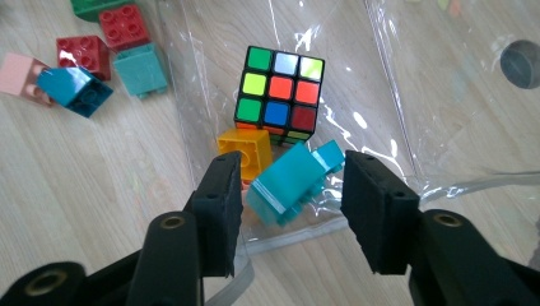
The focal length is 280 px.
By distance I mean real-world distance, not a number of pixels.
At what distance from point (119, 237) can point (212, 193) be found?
194 mm

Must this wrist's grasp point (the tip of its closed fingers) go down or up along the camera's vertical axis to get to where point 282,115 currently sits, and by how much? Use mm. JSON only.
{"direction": "up", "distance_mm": 32}

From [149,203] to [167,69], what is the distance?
4.60 inches

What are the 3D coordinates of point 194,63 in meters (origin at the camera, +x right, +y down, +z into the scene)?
(-0.067, -0.080, 0.247)

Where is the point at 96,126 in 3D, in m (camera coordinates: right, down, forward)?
(-0.147, -0.022, 0.233)

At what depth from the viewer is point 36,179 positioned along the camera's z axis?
0.224 m

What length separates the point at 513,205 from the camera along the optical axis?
0.841 ft

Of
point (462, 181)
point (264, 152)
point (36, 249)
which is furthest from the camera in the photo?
point (462, 181)

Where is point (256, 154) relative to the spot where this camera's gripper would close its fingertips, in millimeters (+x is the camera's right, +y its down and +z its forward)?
(-18, -5, 79)

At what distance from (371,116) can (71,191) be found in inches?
10.49

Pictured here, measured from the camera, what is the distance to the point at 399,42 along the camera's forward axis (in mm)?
268

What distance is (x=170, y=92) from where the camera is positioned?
242 mm

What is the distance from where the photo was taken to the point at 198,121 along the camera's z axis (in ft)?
0.792

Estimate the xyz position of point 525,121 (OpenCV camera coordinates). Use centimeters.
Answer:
(25.0, -3.0, 26.9)

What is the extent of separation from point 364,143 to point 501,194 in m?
0.138

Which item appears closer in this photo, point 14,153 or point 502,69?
point 14,153

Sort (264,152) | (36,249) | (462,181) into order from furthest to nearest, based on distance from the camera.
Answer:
1. (462,181)
2. (36,249)
3. (264,152)

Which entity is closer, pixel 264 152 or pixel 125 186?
pixel 264 152

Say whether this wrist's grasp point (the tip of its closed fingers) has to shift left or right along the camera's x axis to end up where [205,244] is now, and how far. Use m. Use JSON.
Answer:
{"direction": "left", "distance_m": 0.026}

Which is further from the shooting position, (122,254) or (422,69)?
(422,69)

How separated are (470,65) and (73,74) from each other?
353 millimetres

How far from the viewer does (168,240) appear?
61 mm

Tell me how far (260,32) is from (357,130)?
0.127 m

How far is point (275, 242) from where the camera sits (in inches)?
9.17

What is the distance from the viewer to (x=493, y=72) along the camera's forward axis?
273 mm

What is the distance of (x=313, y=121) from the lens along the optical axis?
190 mm

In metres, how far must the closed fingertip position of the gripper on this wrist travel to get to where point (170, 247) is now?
0.063
